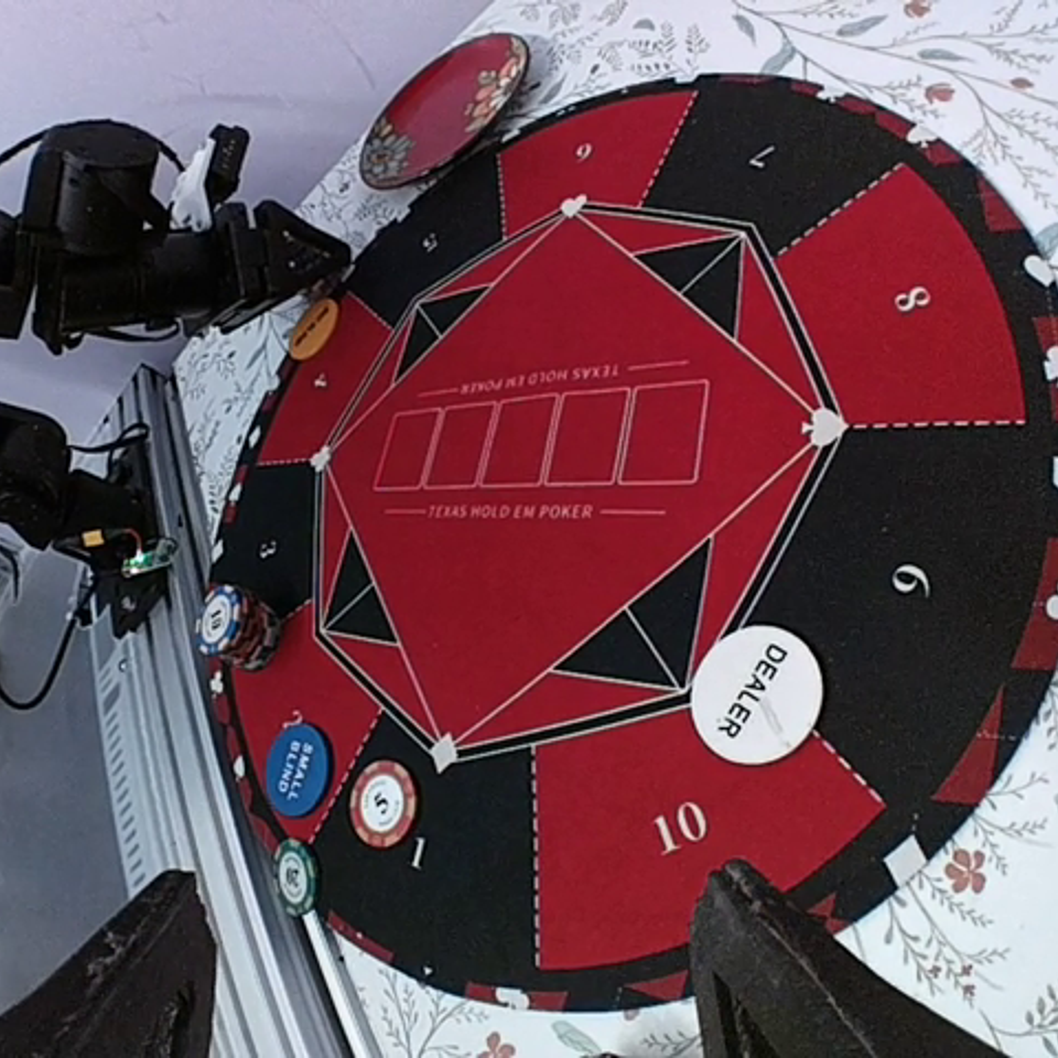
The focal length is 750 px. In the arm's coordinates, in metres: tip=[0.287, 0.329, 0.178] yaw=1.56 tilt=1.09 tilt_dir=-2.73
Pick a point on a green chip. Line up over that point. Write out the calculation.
Green chip: at (294, 860)
Where the gripper would land: (774, 876)
Gap right in the image ≈ -0.229 m
Gap up in the image ≈ 0.023 m
Image right, in the arm's axes = (cos(yaw), sin(yaw)) = (cos(1.56), sin(1.56)) = (0.011, 1.000)
Image up, in the arm's axes = (-sin(yaw), cos(yaw)) = (-1.000, 0.011)
Move = gap right * image right + gap up * image up = -0.229 * (0.011, 1.000) + 0.023 * (-1.000, 0.011) = (-0.026, -0.229) m
New position = tip + move = (0.287, 0.329) + (-0.026, -0.229) = (0.261, 0.100) m
Length of the move = sqrt((-0.026)^2 + (-0.229)^2) = 0.230 m
Already lined up (within 0.02 m)? 0.230 >= 0.02, so no
